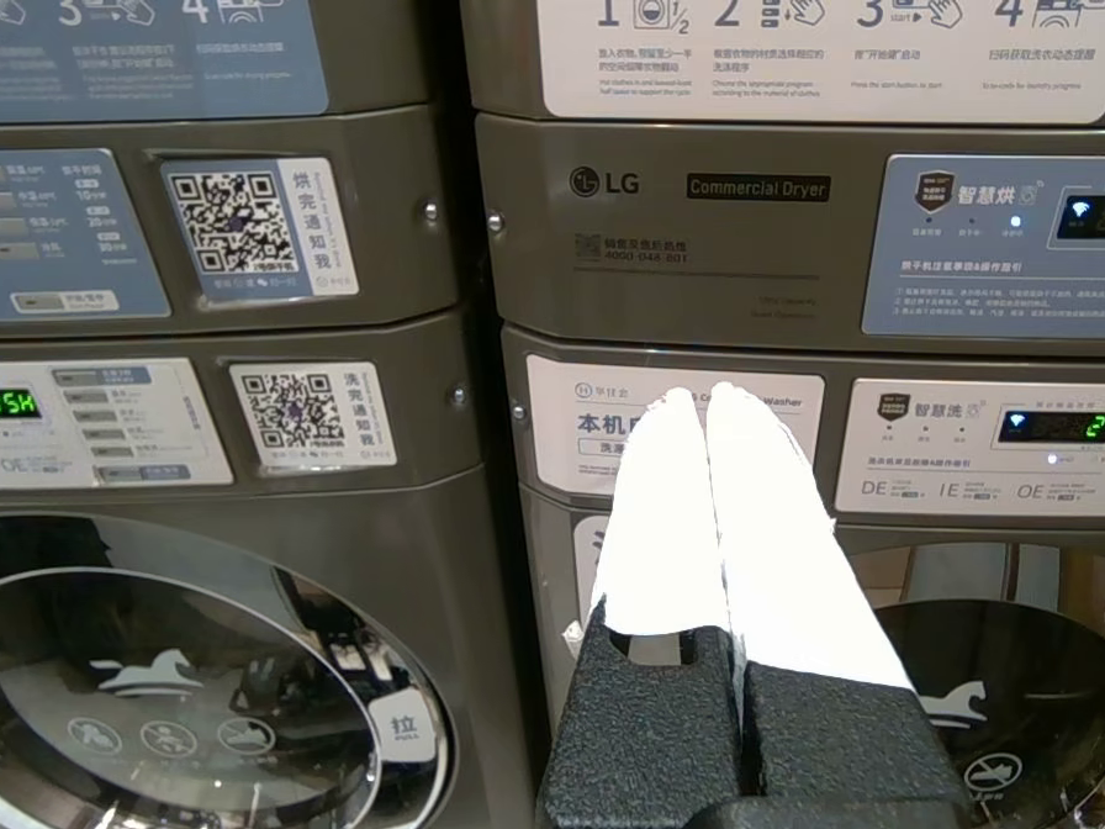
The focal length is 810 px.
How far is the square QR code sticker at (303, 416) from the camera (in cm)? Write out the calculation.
Physical size ≈ 9.6 cm
Opposite edges: (247, 418), (385, 415)
Apparent size = sqrt((385 - 247)^2 + (418 - 415)^2) = 138 px
Distance from the camera = focal length * physical size / apparent size = 810 * 9.6 / 138 = 56.3 cm
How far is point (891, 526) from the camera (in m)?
0.56
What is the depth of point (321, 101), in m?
0.44
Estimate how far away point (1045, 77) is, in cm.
38.7
